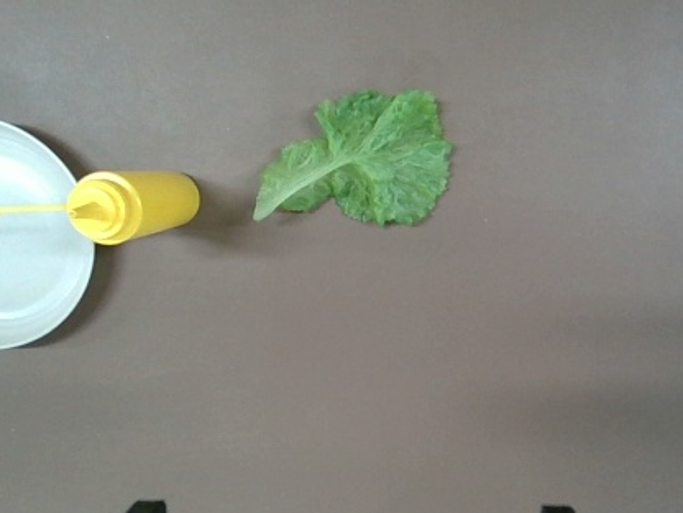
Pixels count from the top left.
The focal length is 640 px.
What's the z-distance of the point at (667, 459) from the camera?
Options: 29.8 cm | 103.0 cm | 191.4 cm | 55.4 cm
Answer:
55.4 cm
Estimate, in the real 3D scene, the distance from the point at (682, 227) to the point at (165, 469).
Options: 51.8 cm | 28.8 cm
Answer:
51.8 cm
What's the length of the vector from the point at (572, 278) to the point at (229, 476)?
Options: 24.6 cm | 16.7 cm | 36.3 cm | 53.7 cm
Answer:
36.3 cm
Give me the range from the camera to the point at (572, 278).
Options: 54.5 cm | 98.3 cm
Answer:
54.5 cm
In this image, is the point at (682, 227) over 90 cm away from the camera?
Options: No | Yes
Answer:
No
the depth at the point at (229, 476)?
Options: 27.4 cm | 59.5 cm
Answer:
59.5 cm
